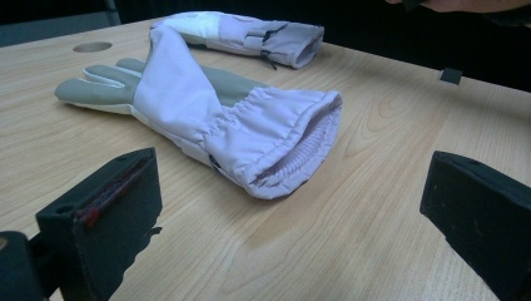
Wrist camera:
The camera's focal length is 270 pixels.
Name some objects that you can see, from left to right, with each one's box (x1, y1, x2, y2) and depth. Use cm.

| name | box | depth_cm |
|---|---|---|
| white and grey glove | [55, 25, 342, 199] | 16.2 |
| white and grey glove | [154, 11, 324, 69] | 32.7 |

